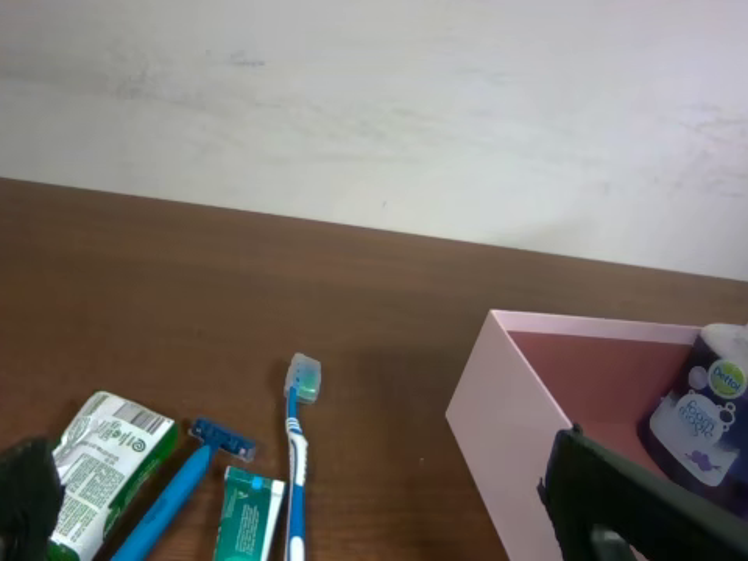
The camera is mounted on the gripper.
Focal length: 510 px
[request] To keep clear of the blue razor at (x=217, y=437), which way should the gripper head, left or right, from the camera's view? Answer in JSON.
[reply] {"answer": "right"}
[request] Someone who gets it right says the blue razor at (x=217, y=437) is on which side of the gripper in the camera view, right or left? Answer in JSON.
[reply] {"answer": "left"}
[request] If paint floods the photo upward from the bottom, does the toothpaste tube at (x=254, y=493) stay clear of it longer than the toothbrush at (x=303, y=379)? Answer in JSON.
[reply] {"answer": "no"}
